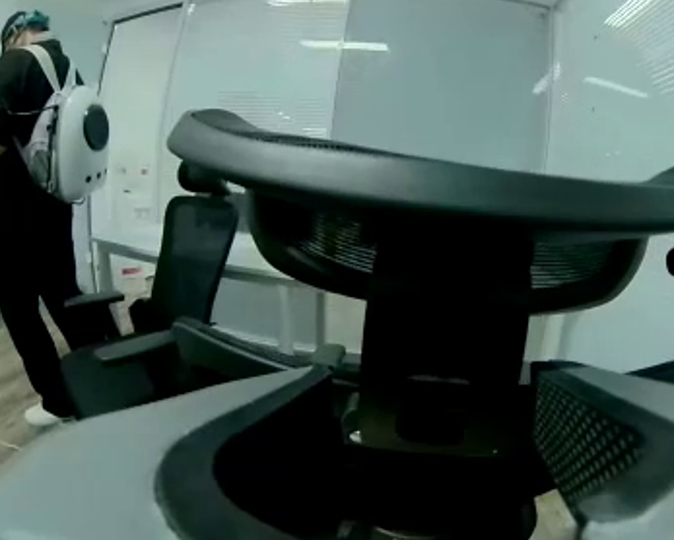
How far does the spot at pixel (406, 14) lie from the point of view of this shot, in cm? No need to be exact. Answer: Approximately 132 cm
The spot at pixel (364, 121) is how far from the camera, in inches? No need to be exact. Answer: Approximately 61 in
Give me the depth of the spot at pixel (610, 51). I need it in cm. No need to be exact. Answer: Approximately 61 cm
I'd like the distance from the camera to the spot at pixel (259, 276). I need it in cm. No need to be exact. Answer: Approximately 126 cm
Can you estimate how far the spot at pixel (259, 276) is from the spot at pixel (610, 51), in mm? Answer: Approximately 1735 mm
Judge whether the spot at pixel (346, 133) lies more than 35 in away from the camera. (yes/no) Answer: Yes
